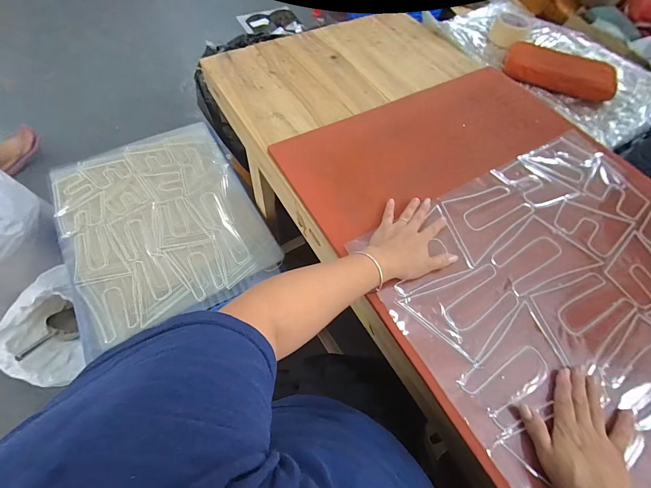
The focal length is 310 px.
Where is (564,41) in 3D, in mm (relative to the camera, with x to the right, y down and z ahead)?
(730, -621, 944)

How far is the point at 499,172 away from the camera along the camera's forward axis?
575 mm

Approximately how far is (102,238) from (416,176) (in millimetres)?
759

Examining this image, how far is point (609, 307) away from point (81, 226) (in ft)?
3.596

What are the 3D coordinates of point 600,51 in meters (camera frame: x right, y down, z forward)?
(0.792, -0.555, 0.887)

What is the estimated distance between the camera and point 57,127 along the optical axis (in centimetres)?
167.8

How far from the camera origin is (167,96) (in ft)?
5.641

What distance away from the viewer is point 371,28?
82.3 centimetres

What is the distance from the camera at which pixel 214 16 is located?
2.215 metres

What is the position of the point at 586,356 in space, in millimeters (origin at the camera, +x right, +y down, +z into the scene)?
(353, 151, 416)

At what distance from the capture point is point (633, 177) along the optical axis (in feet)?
2.033

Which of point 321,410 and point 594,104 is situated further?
point 594,104

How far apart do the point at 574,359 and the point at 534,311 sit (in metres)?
0.072

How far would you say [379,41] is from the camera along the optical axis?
794 mm

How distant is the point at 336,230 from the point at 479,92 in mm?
466

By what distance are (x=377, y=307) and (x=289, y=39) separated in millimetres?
721

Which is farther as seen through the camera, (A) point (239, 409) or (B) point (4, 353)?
(B) point (4, 353)

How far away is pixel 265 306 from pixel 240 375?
0.364 feet

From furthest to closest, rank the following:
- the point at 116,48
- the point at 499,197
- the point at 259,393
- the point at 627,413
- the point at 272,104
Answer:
the point at 116,48, the point at 272,104, the point at 499,197, the point at 627,413, the point at 259,393

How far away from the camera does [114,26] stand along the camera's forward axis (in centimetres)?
197.1

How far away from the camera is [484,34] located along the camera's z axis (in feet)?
3.069

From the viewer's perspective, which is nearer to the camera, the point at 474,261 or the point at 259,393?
the point at 259,393

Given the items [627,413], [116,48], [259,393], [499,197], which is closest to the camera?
[259,393]
